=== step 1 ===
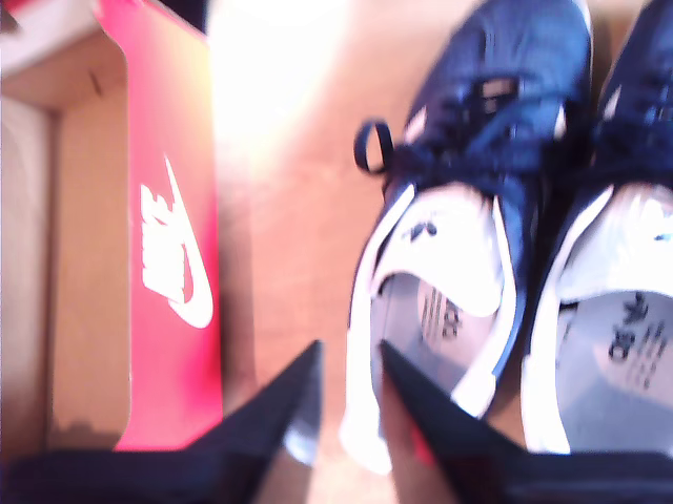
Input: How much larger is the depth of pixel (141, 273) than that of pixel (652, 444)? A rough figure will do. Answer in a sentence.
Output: It's 78 mm farther away.
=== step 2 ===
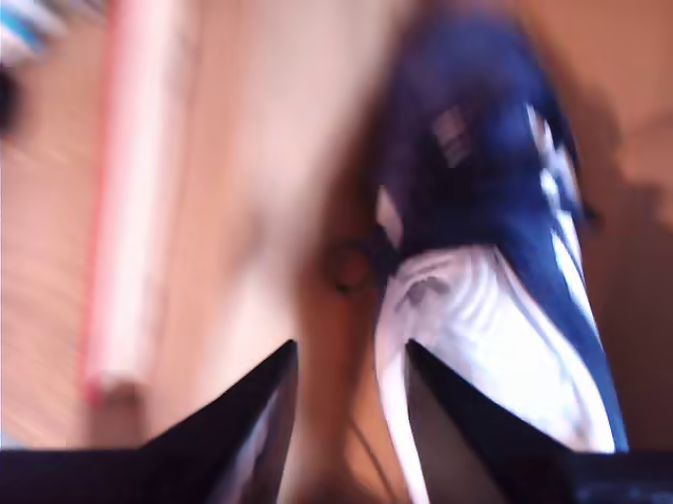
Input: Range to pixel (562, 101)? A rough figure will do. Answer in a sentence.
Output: I'd estimate 221 mm.
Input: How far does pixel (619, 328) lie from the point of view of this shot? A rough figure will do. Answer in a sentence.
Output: It's roughly 213 mm from the lens.
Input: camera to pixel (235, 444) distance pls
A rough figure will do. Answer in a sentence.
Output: The camera is 80 mm from pixel (235, 444).
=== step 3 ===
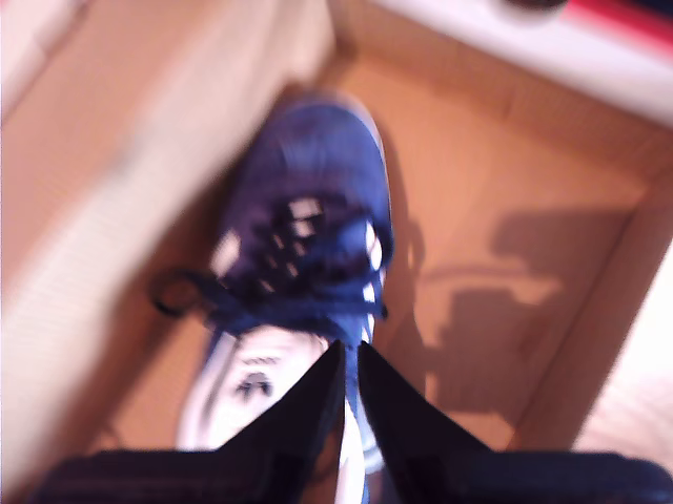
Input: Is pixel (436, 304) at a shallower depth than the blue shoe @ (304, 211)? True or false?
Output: False.
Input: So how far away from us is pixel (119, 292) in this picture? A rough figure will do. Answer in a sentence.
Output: It's 246 mm away.
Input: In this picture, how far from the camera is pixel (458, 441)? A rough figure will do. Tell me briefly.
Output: Depth: 81 mm.
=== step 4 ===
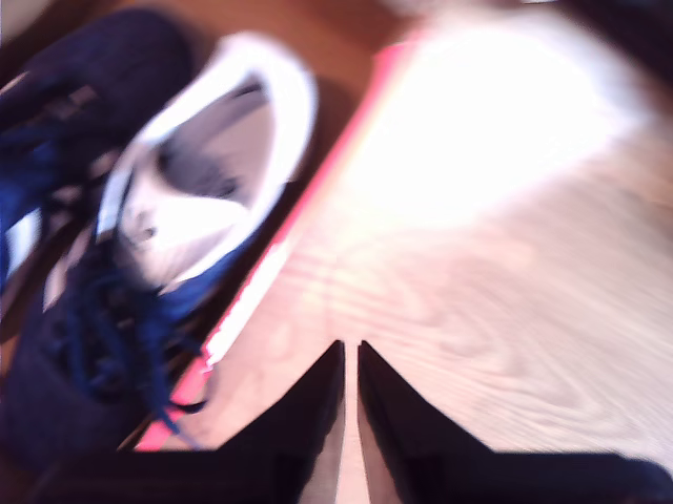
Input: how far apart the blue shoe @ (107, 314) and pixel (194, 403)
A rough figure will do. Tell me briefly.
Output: approx 86 mm
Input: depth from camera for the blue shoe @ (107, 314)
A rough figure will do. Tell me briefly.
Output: About 262 mm.
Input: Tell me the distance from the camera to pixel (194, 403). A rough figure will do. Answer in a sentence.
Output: I'd say 309 mm.
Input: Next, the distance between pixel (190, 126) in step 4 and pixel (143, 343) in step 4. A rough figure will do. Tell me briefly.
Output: Somewhere around 123 mm.
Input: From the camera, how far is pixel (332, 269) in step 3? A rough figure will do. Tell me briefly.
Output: 225 mm, roughly.
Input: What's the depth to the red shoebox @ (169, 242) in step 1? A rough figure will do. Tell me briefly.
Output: 316 mm.
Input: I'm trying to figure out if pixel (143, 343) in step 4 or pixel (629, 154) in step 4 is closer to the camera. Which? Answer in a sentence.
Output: Pixel (143, 343) in step 4 is nearer the lens.
